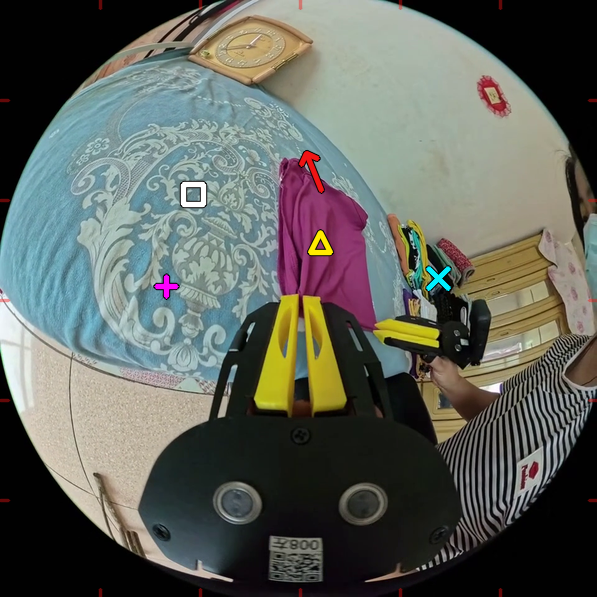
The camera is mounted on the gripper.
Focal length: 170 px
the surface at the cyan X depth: 1282 millimeters
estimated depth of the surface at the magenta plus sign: 151 millimeters
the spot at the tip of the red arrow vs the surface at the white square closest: The surface at the white square
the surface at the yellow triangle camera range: 349 millimeters
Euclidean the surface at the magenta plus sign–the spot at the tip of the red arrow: 673 millimeters
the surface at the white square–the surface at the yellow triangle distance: 252 millimeters
